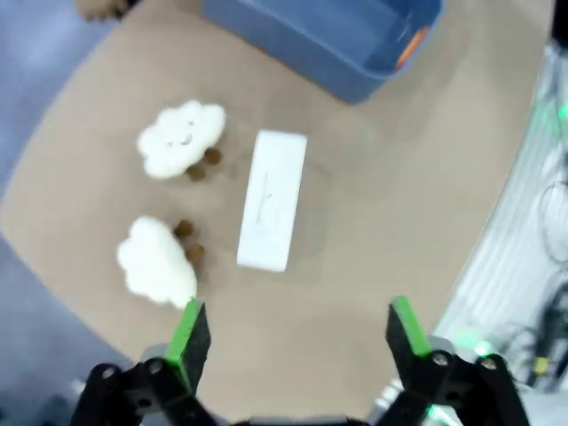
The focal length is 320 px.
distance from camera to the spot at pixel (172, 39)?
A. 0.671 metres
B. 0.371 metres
B

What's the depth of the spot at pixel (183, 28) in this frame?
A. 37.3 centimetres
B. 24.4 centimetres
A

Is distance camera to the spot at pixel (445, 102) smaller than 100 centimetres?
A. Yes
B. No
A

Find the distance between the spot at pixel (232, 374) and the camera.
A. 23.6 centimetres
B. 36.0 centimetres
B

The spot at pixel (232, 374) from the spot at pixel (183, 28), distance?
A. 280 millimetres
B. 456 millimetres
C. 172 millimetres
B

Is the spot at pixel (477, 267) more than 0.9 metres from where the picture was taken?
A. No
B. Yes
A

